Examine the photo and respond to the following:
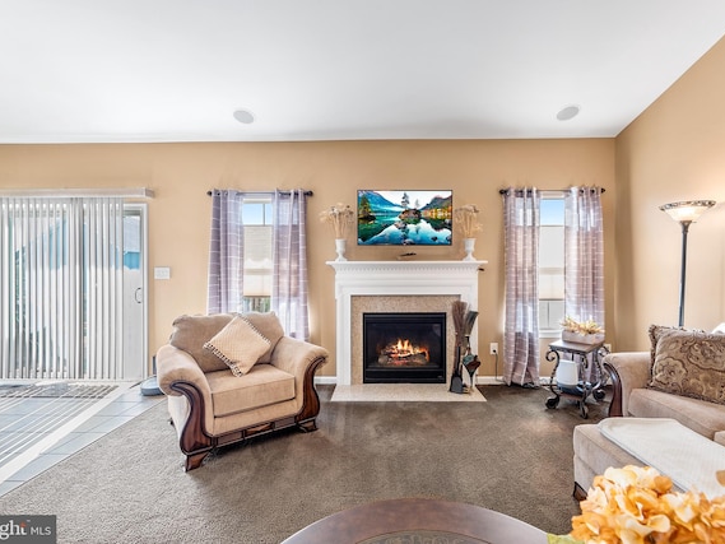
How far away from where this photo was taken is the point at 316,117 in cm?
348

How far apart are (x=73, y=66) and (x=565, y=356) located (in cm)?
538

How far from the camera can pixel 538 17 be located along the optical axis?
7.75ft

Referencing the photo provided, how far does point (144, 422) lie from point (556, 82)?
4.68 meters

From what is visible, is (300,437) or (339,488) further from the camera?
(300,437)

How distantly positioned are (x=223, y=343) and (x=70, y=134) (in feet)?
10.4

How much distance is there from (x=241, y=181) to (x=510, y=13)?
9.91 feet

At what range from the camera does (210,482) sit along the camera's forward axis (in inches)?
81.0

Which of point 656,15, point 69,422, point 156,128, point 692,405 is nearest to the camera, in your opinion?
point 692,405

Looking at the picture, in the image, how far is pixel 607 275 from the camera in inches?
146

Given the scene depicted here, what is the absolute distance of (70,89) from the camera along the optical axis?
3.16 m

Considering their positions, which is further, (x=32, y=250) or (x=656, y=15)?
(x=32, y=250)

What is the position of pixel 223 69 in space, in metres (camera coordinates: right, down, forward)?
(-1.19, -1.74, 2.91)

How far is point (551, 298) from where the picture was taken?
3.77 meters

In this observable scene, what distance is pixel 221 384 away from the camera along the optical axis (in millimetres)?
2440

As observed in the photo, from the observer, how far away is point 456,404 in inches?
124

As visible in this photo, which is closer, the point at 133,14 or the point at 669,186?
the point at 133,14

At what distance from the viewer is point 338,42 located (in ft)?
8.64

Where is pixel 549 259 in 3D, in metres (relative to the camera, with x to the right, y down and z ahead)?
(2.18, -0.15, 3.76)

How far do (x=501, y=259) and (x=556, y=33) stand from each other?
6.93 ft

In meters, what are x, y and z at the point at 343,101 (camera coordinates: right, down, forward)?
(-0.18, -1.66, 3.25)

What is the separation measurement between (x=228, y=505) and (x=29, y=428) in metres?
2.19

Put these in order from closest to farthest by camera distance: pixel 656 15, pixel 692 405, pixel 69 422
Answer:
pixel 692 405 < pixel 656 15 < pixel 69 422
